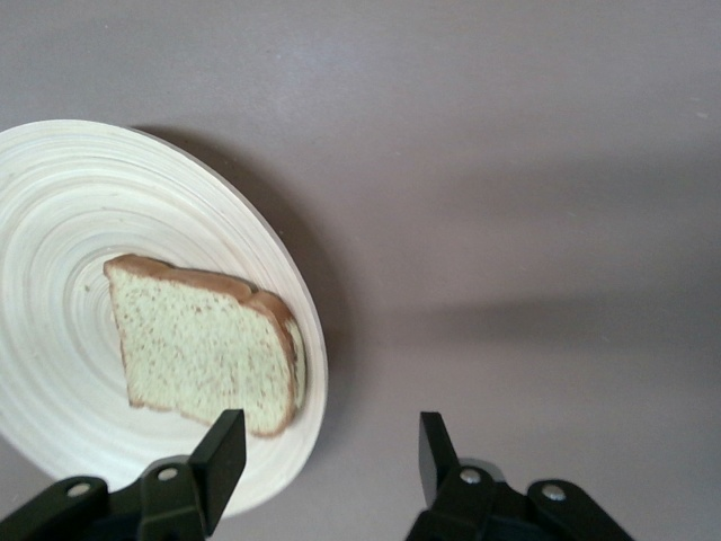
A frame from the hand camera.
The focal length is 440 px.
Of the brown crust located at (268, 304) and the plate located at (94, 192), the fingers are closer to the brown crust.
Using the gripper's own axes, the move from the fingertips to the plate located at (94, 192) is 162mm to the left, 98mm up and 130mm forward.
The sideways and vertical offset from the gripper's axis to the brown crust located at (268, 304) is 44mm to the left and 29mm up.
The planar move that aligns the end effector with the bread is 85mm to the left and 1mm up.
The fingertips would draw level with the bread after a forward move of 116mm.
